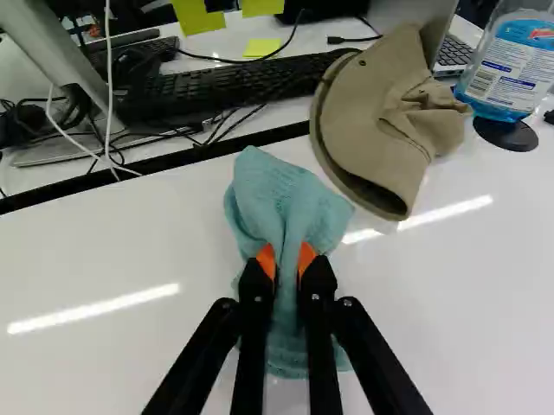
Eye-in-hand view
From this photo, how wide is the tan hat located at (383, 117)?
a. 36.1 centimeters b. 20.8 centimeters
b
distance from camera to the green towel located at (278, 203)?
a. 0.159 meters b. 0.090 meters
a
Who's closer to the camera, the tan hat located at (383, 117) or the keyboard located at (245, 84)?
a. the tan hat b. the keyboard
a
